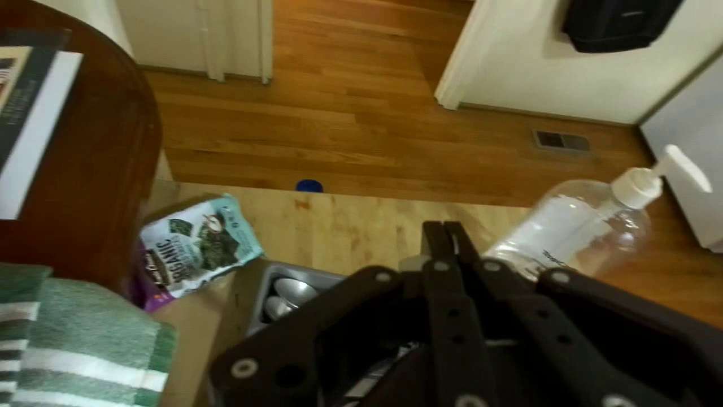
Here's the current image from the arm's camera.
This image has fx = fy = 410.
Between the spot at (148, 247) and the spot at (488, 387), which is nearer the lens? Answer in a sentence. Answer: Looking at the spot at (488, 387) and the spot at (148, 247), what sits nearer the lens is the spot at (488, 387).
Is the spot at (335, 281) more than 30in from where the picture was taken? Yes or no? Answer: no
Along the viewing direction, how far away is the spot at (273, 174)? Give it in inches. Answer in a sentence. Answer: Looking through the camera, the spot at (273, 174) is about 60.4in away.
Depth of the spot at (474, 366) from the viewer? Give it in inches. Answer in a sentence. Answer: The range from the camera to the spot at (474, 366) is 3.0in.
What's the distance from my viewpoint to the spot at (329, 277)? Give it in inches. Answer in a sentence. Answer: The distance from the camera to the spot at (329, 277) is 17.5in.
How far does the camera sit from the spot at (702, 68)? Give it in inches. Answer in a sentence. Answer: The distance between the lens and the spot at (702, 68) is 74.5in.
